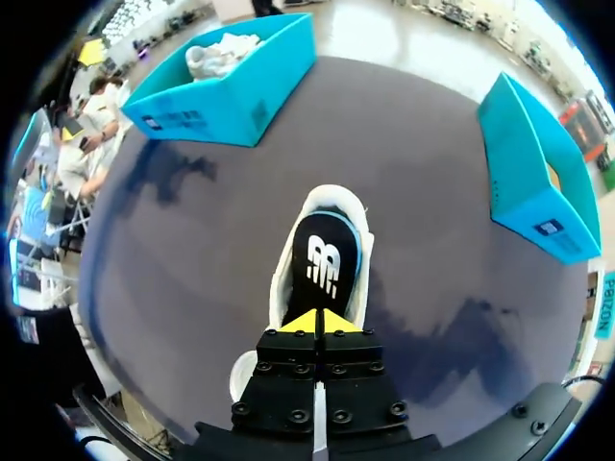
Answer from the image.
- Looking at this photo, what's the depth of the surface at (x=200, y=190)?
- around 28.6 centimetres
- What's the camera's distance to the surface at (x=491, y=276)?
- around 22.8 centimetres
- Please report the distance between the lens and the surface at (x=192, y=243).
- around 26.8 centimetres
